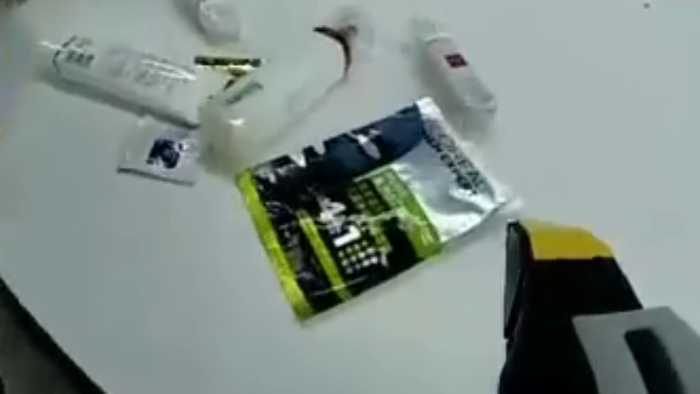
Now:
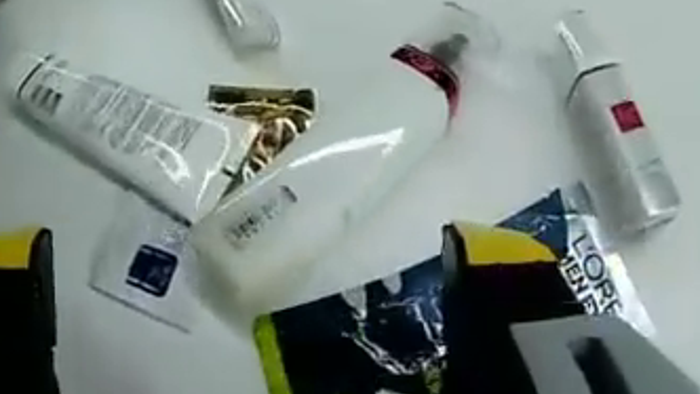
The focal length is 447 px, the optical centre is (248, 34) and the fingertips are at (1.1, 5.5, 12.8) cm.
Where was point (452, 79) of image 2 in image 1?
[347, 45]
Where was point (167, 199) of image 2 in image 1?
[175, 113]
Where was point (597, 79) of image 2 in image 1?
[437, 45]
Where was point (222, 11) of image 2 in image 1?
[200, 15]
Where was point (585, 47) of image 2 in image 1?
[428, 32]
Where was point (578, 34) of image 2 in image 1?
[424, 26]
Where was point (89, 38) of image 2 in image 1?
[96, 33]
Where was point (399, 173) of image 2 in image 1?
[319, 95]
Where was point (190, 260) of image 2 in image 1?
[193, 144]
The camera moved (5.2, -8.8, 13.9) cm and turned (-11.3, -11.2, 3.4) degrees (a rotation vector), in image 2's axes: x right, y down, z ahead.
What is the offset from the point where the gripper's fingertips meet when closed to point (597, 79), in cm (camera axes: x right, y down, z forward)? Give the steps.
Same point in image 1: (437, 45)
Lens distortion: too large to triangulate
Estimated depth ≈ 16.1 cm
Right of the camera ≈ 16.4 cm
Down from the camera ≈ 2.1 cm
From the fingertips = (right, down, depth) - fingertips = (16.4, 2.1, 16.1) - (1.1, 5.5, 12.8) = (15.3, -3.4, 3.3) cm
Between the fingers? no
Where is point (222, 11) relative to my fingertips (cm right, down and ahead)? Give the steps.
Same point in image 1: (200, 15)
Lens distortion: small
With the camera's turn undone = (200, 15) rotated by (11.3, 11.2, -3.4) degrees = (284, -75)
Shift in y = -75 - 11 = -86 px
Pixels from centre = -75 - 34 = -109 px
Depth = (focal length · move down - pixels from centre · move ahead) / shift = (447 · (-8.8) - (-109) · 13.9) / (-86) = (-3933.6 - (-1515.1)) / (-86) = -2418.5 / (-86) = 28.1 cm
Right of the camera = (x - centre x) · depth / focal length = (222 - 248) · 28.1 / 447 = -1.6 cm
Down from the camera = (y - centre y) · depth / focal length = (11 - 34) · 28.1 / 447 = -1.4 cm
From the fingertips = (right, down, depth) - fingertips = (-1.6, -1.4, 28.1) - (1.1, 5.5, 12.8) = (-2.7, -6.9, 15.3) cm
Between the fingers? no
